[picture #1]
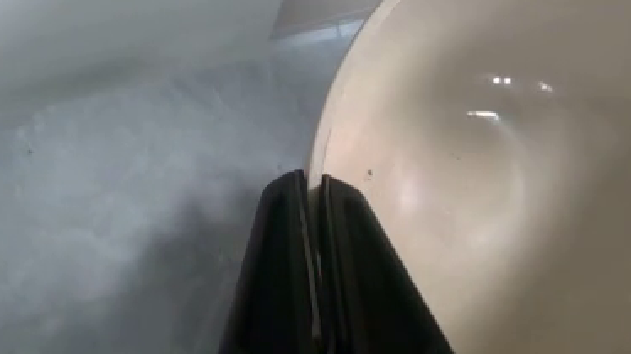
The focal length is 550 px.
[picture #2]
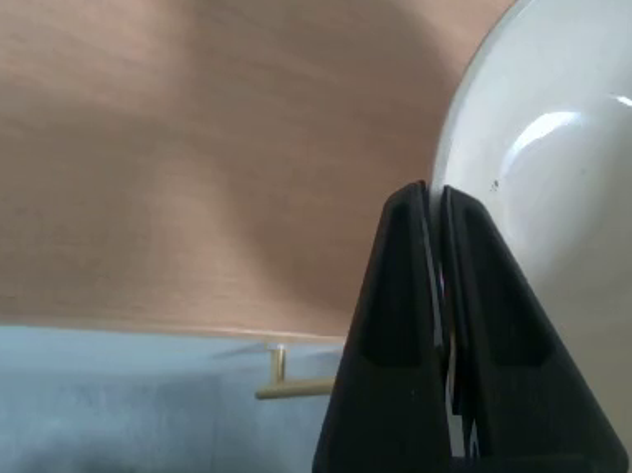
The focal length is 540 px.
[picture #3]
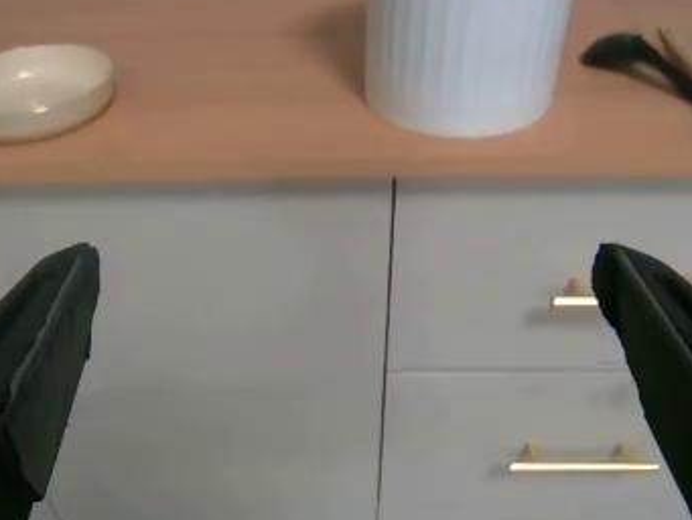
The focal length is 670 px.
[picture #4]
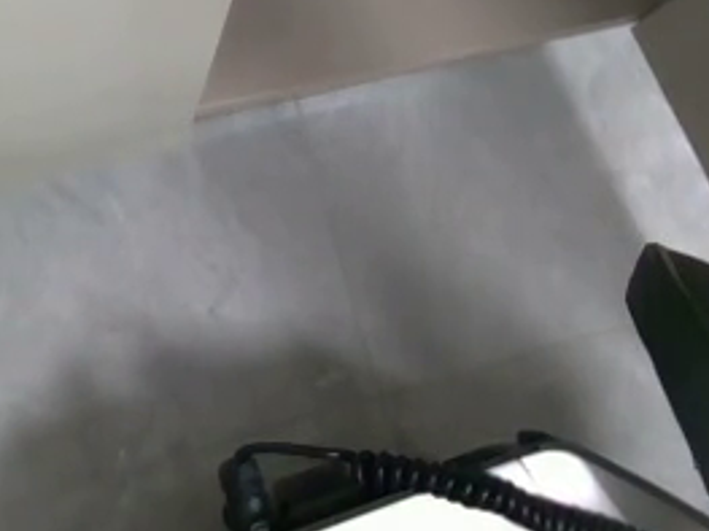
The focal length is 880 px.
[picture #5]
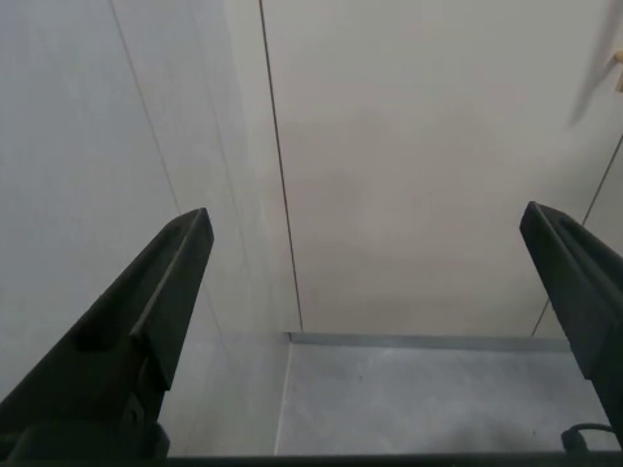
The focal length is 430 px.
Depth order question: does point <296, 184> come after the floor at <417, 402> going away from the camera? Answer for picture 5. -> No
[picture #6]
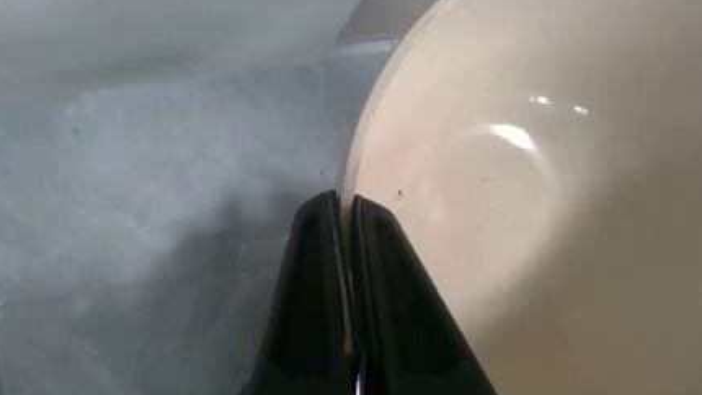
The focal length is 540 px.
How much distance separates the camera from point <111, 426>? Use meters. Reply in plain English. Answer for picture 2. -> About 0.836 m from the camera.
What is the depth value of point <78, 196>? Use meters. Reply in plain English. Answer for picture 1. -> Close to 0.651 m.
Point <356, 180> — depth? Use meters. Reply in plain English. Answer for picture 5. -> 0.516 m from the camera.
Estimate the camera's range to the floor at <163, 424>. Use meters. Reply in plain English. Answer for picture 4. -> The depth is 0.705 m.
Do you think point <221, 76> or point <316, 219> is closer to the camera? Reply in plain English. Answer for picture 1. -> point <316, 219>
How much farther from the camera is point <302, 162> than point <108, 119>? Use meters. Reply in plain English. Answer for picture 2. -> 0.029 m, approximately.
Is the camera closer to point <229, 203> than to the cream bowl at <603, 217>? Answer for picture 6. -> No
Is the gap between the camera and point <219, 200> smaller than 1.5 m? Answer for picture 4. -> Yes
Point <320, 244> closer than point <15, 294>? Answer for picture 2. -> No
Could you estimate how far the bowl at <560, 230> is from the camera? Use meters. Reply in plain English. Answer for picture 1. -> It's 0.179 m away.
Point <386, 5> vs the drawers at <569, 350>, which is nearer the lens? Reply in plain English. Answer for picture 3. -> Point <386, 5> is closer.
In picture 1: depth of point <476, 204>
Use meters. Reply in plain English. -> Maybe 0.179 m.
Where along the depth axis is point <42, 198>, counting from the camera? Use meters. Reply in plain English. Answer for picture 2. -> Depth: 0.131 m.
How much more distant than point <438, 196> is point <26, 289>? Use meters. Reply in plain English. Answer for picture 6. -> Roughly 0.449 m.
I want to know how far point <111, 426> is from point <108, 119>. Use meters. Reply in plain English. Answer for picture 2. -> I'd say 0.796 m.
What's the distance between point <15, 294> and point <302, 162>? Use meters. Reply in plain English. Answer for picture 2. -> That's roughly 0.086 m.
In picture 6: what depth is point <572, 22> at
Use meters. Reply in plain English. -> Its depth is about 0.153 m.
